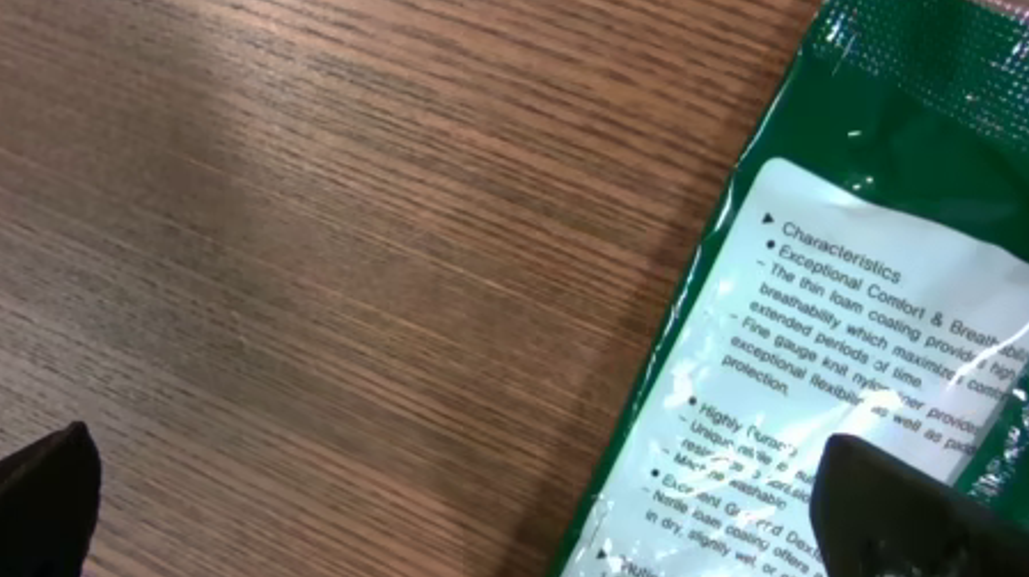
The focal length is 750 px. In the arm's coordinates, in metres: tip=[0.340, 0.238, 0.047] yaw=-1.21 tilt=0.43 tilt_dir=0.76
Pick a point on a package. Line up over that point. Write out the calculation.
Package: at (933, 301)
Spot straight below the gripper: (505, 358)
Offset right in the picture ≈ 0.074 m
Offset up in the picture ≈ 0.017 m
Picture right, in the arm's axes = (cos(yaw), sin(yaw)) = (cos(-1.21), sin(-1.21)) = (0.353, -0.936)
Picture up, in the arm's axes = (-sin(yaw), cos(yaw)) = (0.936, 0.353)
Move = offset right × picture right + offset up × picture up = 0.074 × (0.353, -0.936) + 0.017 × (0.936, 0.353) = (0.042, -0.063) m
New position = tip + move = (0.340, 0.238) + (0.042, -0.063) = (0.382, 0.175) m
Length of the move = √(0.042² + (-0.063)²) = 0.076 m
Lined up before the move (within 0.02 m)? 0.076 ≥ 0.02, so no
